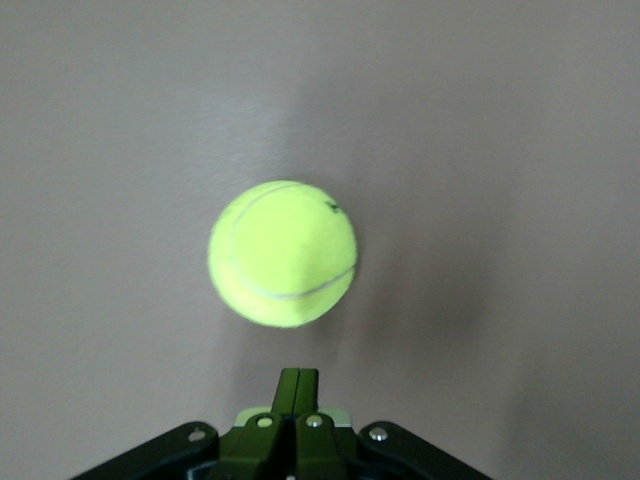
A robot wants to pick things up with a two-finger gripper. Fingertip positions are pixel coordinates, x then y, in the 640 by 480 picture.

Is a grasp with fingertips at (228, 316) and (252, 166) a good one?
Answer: Yes

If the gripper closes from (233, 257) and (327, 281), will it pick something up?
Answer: No

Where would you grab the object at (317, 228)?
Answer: [[212, 197], [357, 303]]

